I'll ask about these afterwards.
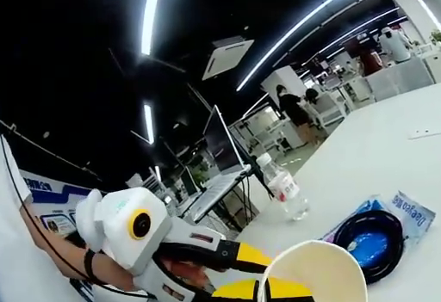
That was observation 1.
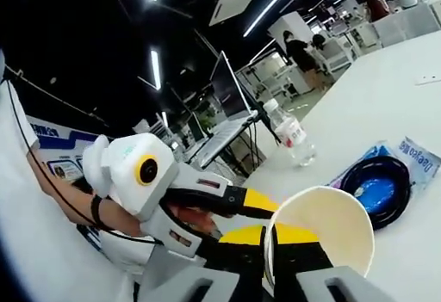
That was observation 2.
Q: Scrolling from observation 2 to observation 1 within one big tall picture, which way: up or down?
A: up
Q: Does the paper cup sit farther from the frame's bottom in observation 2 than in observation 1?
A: yes
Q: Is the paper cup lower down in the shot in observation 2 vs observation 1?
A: no
